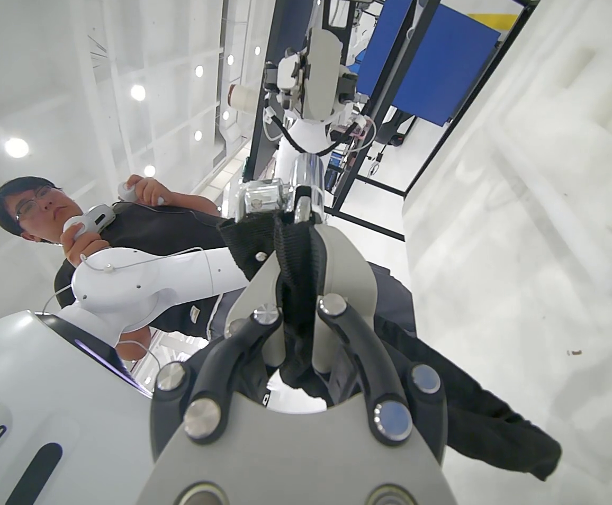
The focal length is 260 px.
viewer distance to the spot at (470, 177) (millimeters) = 414
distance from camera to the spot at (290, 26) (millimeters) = 657
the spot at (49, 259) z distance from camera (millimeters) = 3097
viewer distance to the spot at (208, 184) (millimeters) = 5123
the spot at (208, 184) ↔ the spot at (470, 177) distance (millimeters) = 5381
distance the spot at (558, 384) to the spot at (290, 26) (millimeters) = 913
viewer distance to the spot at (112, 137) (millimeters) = 3587
